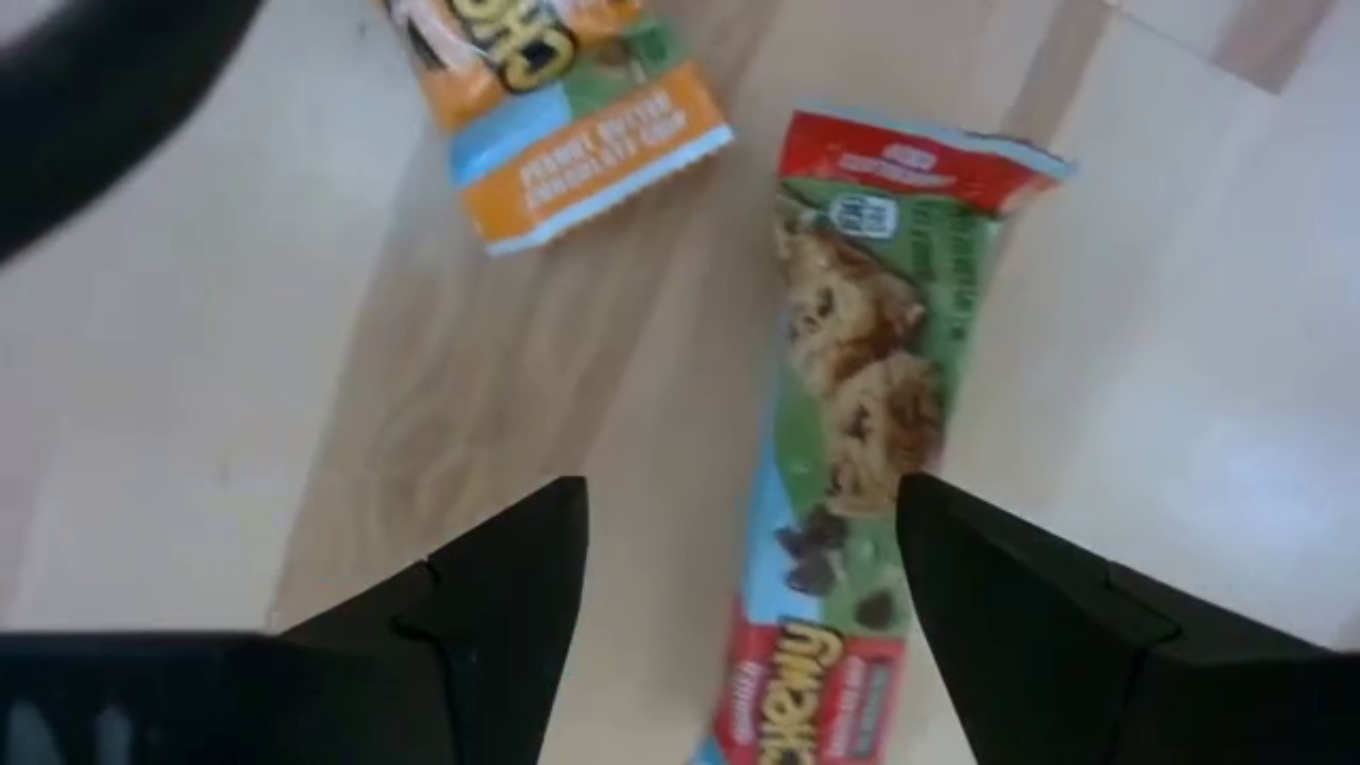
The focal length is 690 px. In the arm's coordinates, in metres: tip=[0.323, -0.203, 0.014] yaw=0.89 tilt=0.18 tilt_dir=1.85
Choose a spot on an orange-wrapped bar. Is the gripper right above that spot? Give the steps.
Orange-wrapped bar: pixel (566, 96)
Where the gripper would land: (726, 467)
Offset right in the picture ~ -0.028 m
Offset up in the picture ~ 0.063 m
Picture right, in the arm's axes = (cos(yaw), sin(yaw)) = (cos(0.89), sin(0.89)) = (0.629, 0.777)
Picture up, in the arm's axes = (-sin(yaw), cos(yaw)) = (-0.777, 0.629)
Move = offset right * picture right + offset up * picture up = -0.028 * (0.629, 0.777) + 0.063 * (-0.777, 0.629) = (-0.067, 0.018) m
New position = tip + move = (0.323, -0.203) + (-0.067, 0.018) = (0.256, -0.185) m
Length of the move = sqrt((-0.067)**2 + 0.018**2) = 0.069 m
Lined up (within 0.02 m)? 0.069 >= 0.02, so no
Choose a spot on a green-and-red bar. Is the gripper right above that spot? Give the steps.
Green-and-red bar: pixel (863, 426)
Where the gripper would land: (726, 467)
Offset right in the picture ~ 0.020 m
Offset up in the picture ~ 0.011 m
Picture right, in the arm's axes = (cos(yaw), sin(yaw)) = (cos(0.89), sin(0.89)) = (0.629, 0.777)
Picture up, in the arm's axes = (-sin(yaw), cos(yaw)) = (-0.777, 0.629)
Move = offset right * picture right + offset up * picture up = 0.020 * (0.629, 0.777) + 0.011 * (-0.777, 0.629) = (0.004, 0.022) m
New position = tip + move = (0.323, -0.203) + (0.004, 0.022) = (0.327, -0.181) m
Length of the move = sqrt(0.004**2 + 0.022**2) = 0.022 m
Lined up (within 0.02 m)? 0.022 >= 0.02, so no
